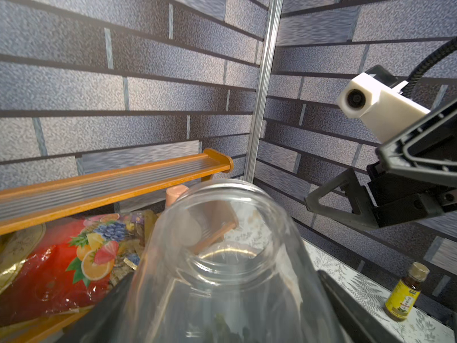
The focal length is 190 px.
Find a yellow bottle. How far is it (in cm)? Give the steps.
Location: (403, 294)
Endpoints: (391, 317), (422, 264)
Size in pixels = sqrt((422 - 391)^2 + (317 - 264)^2) = 61 px
Physical size ≈ 15.4 cm
Depth = focal length * physical size / size in pixels = 190 * 15.4 / 61 = 48.0 cm
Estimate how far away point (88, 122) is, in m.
0.43
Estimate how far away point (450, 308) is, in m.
0.54
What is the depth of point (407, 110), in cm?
17.8
